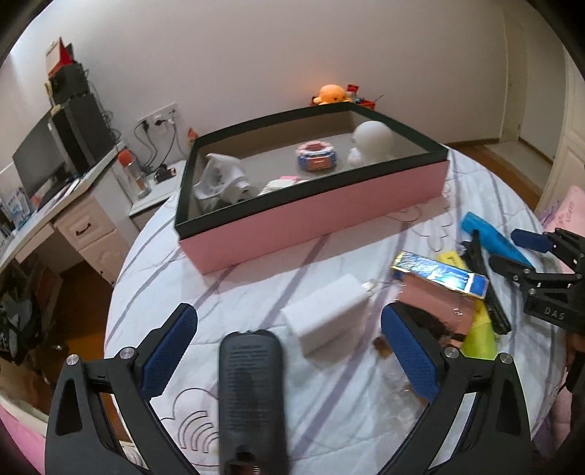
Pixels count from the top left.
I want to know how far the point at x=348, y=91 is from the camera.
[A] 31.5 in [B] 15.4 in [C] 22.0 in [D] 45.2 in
D
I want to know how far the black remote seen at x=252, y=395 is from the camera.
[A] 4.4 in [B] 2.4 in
A
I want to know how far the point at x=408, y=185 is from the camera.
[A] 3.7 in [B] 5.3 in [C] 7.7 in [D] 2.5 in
C
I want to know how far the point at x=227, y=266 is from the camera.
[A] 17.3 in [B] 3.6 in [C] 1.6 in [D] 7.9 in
D
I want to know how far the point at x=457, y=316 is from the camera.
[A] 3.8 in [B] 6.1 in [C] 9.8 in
A
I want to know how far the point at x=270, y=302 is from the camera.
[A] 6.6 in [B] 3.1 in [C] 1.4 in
A
